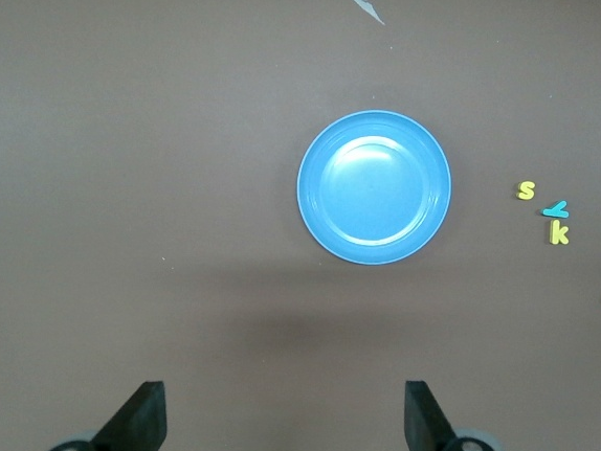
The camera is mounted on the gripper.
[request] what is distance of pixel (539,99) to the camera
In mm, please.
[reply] 521
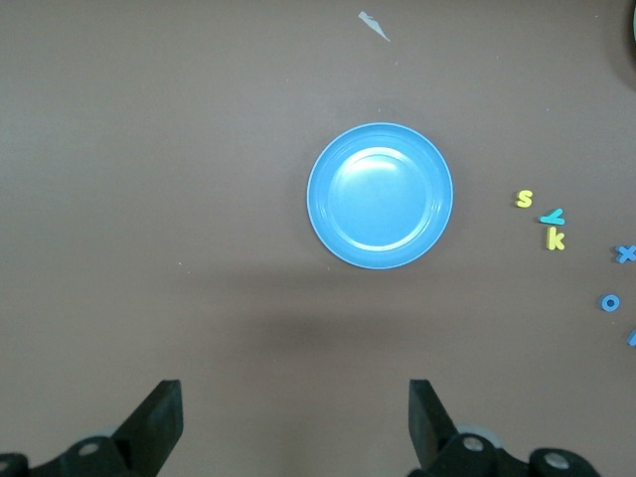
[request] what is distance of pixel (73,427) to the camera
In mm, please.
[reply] 599
